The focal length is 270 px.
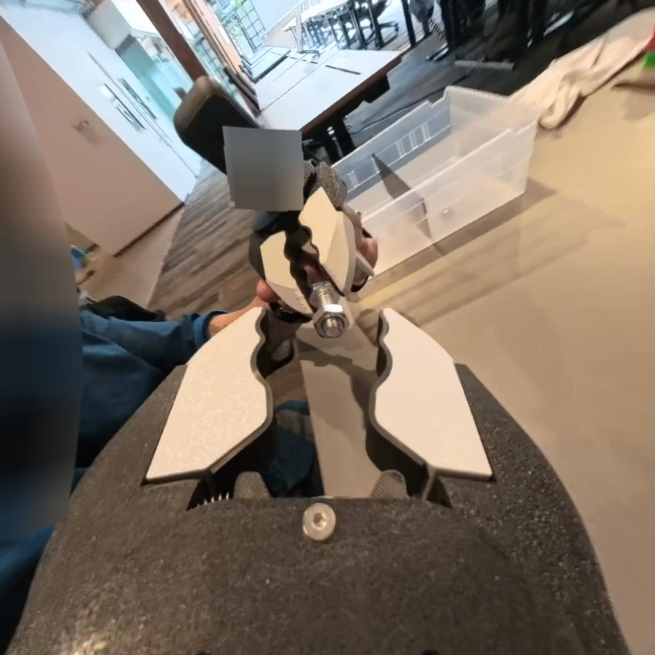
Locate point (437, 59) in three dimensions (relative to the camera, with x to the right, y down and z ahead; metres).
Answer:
(1.254, -3.057, 3.131)

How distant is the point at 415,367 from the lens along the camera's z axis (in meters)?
0.090

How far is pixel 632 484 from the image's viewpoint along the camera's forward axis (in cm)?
18.6

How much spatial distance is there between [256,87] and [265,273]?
4.285 metres

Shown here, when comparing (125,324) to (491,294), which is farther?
(125,324)

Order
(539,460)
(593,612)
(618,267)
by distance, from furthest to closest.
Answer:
(618,267), (539,460), (593,612)

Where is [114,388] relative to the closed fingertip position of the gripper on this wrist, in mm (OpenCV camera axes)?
(-279, 88, 219)

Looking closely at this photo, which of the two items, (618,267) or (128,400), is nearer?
(618,267)

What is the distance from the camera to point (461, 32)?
9.593 ft

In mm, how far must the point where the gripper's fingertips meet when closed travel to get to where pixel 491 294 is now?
259

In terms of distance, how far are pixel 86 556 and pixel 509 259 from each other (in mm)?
404

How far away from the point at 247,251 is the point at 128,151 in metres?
3.893

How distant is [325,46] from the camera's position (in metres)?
4.418

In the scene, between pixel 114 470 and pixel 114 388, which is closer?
pixel 114 470

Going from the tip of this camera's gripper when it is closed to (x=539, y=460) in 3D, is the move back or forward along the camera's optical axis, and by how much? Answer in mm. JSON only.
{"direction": "back", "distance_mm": 81}

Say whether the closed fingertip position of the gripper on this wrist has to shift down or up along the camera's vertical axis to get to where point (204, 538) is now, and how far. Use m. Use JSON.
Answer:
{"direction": "down", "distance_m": 0.045}

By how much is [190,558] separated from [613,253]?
0.403 m

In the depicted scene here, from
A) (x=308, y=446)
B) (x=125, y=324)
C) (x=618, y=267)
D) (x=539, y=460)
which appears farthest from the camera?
(x=308, y=446)

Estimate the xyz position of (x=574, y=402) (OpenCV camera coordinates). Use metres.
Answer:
(0.203, 0.062, 0.226)

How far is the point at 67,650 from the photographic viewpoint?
0.037m

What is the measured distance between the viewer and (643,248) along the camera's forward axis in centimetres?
26.5

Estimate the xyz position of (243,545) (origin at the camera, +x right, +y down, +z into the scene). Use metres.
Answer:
(-0.014, 0.037, 0.047)

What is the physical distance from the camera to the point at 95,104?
4.353 metres

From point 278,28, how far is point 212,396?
7.329m

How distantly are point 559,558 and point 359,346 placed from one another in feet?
1.047

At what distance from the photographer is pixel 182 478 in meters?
0.060

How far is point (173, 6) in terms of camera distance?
15.387ft
